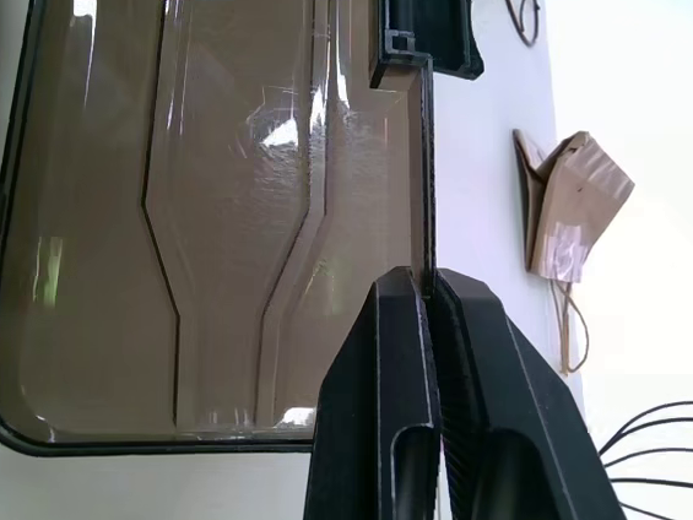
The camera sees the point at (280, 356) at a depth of five inches.
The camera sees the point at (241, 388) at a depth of five inches.
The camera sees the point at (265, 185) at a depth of six inches.
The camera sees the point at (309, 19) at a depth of six inches.
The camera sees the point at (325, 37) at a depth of six inches.
